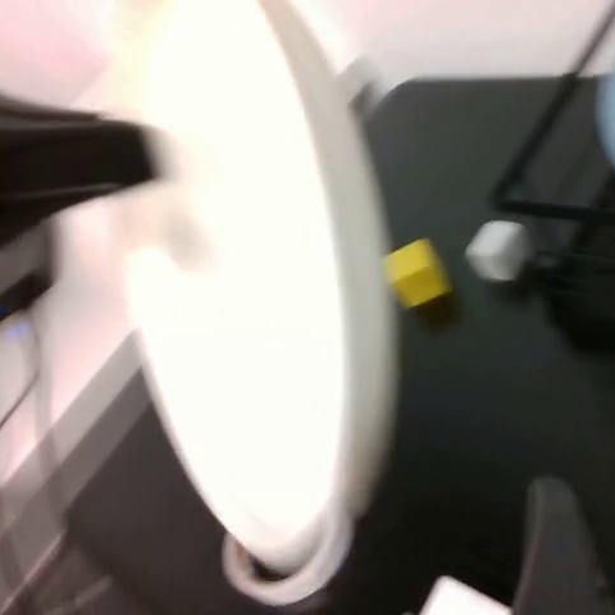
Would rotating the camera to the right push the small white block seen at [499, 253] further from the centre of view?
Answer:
No.
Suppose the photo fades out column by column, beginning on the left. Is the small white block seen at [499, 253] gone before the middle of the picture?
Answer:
No.
